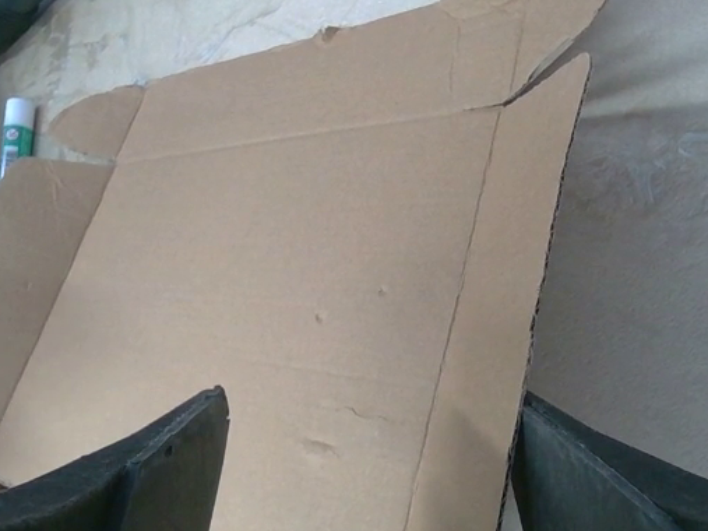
Does point <45, 368> fall at a range of less than 600mm from the camera? Yes.
Measure point <518, 48> to point <45, 368>, straight line. Answer in millimetres. Answer in a sentence. I get 279mm.
distance from camera to point <183, 284>? Answer in millimetres. Tell me briefly. Looks like 294mm.
Give me the depth of point <518, 48>. Answer in millimetres. Tell me briefly. 224mm, roughly.
